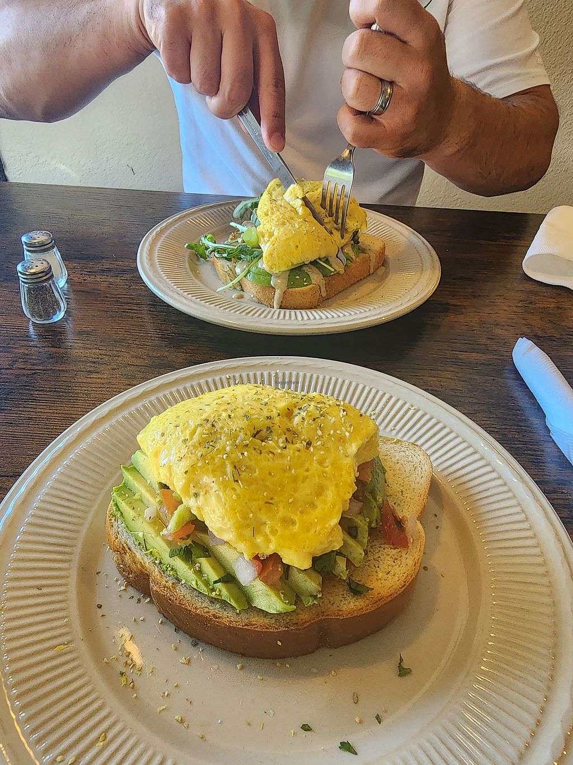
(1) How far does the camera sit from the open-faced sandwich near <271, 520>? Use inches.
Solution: Estimated at 11.3in.
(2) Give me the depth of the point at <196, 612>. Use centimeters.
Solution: It's roughly 30.6cm from the lens.
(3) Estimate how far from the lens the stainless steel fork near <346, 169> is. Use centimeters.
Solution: It's roughly 57.3cm from the lens.
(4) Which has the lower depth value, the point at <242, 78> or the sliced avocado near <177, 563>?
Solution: The sliced avocado near <177, 563> is the nearer one.
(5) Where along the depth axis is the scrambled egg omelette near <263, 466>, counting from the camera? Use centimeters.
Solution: Roughly 29.9cm from the viewpoint.
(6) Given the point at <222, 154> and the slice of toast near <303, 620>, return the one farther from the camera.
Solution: The point at <222, 154> is farther.
